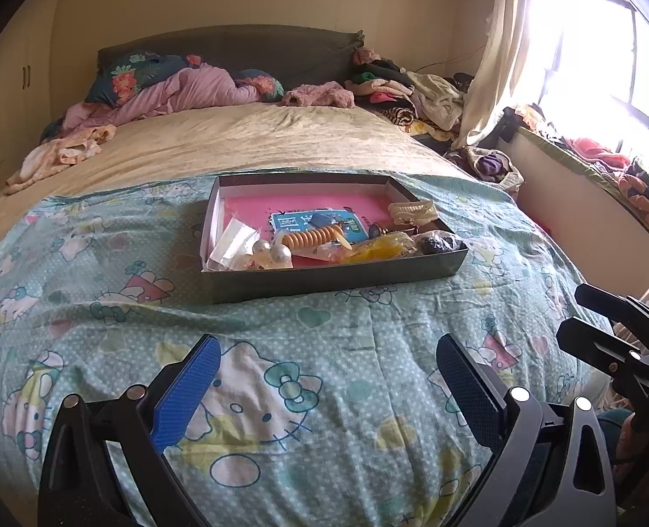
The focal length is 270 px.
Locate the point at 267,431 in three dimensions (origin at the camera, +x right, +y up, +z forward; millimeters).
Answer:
(-41, -118, 158)

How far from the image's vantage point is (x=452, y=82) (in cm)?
160.9

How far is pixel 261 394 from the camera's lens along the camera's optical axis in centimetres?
17.7

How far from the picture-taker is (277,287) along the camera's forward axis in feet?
0.78

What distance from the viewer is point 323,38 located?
4.883 feet

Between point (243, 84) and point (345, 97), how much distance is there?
23.31 inches

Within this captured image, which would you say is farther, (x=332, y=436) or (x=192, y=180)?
(x=192, y=180)

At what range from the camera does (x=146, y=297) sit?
223 millimetres

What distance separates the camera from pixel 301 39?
1.46 metres

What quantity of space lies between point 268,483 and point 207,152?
64.8 cm

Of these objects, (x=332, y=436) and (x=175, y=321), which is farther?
(x=175, y=321)

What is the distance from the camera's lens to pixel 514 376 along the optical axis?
203 millimetres

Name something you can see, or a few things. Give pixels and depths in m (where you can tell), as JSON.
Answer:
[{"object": "ridged orange bangle", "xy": [311, 239]}, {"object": "shallow grey tray", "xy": [339, 276], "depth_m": 0.252}, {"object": "bed", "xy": [249, 135], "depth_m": 0.699}, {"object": "cartoon-cat blanket", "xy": [327, 343], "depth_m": 0.219}]

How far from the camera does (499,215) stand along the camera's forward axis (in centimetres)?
49.1

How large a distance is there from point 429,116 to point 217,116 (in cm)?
133.4

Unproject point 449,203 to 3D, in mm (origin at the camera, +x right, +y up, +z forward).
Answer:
(254, 122, 492)

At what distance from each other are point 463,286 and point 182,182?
0.48 meters

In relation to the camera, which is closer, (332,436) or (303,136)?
(332,436)
